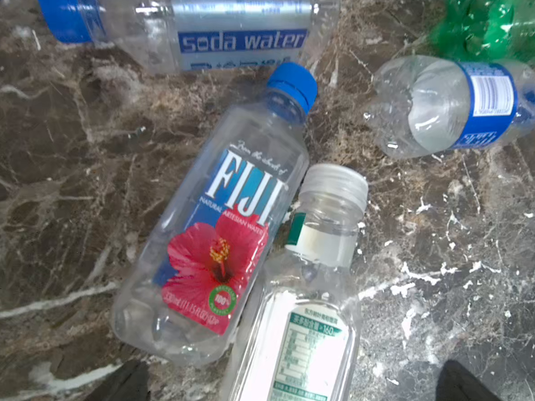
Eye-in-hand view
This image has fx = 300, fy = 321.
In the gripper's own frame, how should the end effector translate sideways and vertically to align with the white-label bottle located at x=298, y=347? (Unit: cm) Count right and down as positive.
0.4, 2.9
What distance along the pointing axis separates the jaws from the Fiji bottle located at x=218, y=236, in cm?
6.1
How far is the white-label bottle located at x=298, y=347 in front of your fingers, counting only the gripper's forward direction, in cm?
3.6
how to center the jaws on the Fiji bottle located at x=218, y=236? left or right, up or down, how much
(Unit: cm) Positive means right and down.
-3.3, -1.2
